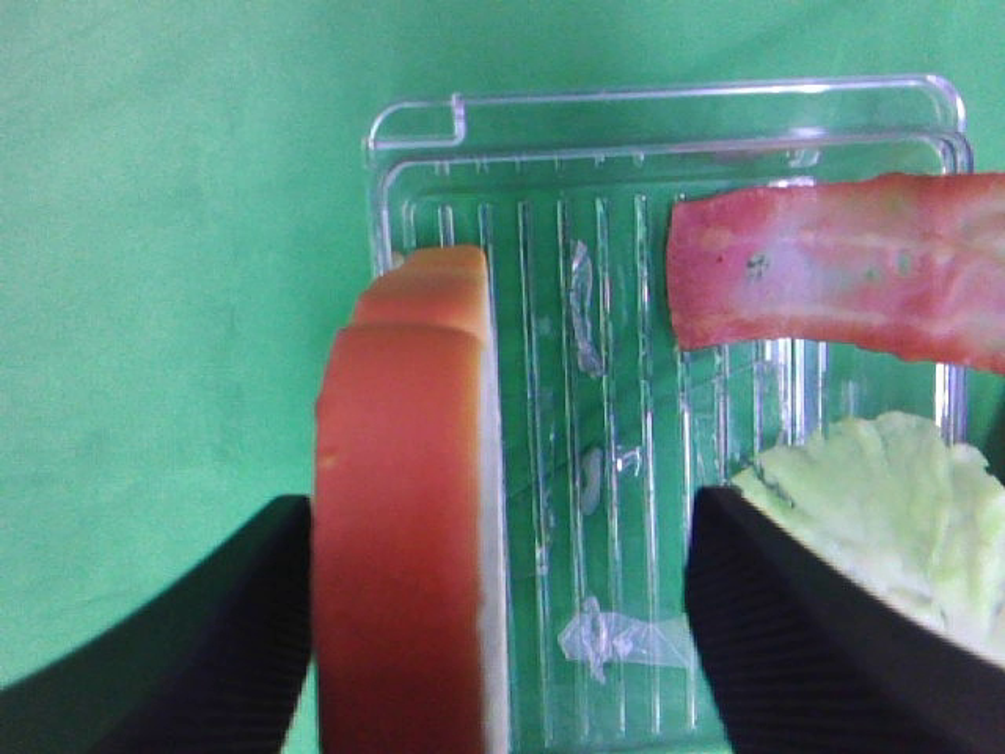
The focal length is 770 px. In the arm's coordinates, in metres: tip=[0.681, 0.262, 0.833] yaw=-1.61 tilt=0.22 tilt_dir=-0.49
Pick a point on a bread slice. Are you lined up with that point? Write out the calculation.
Bread slice: pixel (401, 519)
Going straight down, the gripper lands at: (457, 396)
Gap right in the picture ≈ -0.015 m
Gap up in the picture ≈ 0.016 m (measured in the arm's xy plane; from this camera angle, the point appears below the landing spot)
Picture right, in the arm's axes = (cos(yaw), sin(yaw)) = (cos(-1.61), sin(-1.61)) = (-0.039, -0.999)
Picture up, in the arm's axes = (-sin(yaw), cos(yaw)) = (0.999, -0.039)
Move = gap right · picture right + gap up · picture up = -0.015 · (-0.039, -0.999) + 0.016 · (0.999, -0.039) = (0.017, 0.014) m
New position = tip + move = (0.681, 0.262) + (0.017, 0.014) = (0.698, 0.276) m
Distance to move = √(0.017² + 0.014²) = 0.022 m
Lined up (within 0.02 m)? 0.022 ≥ 0.02, so no
